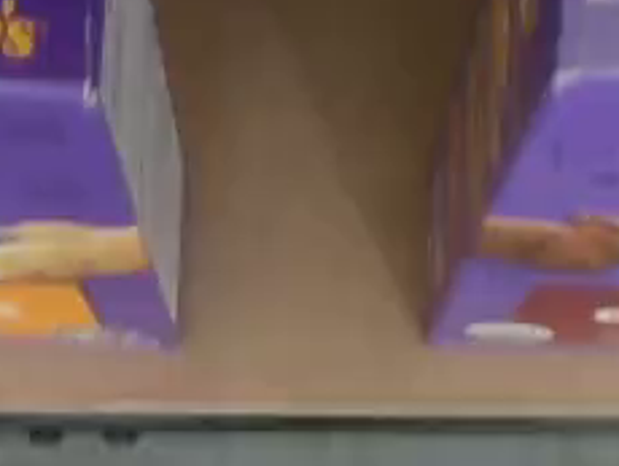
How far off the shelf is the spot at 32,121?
7.4 inches.
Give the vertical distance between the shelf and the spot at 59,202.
5.8 inches.
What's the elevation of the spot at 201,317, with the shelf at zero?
0.0 inches.
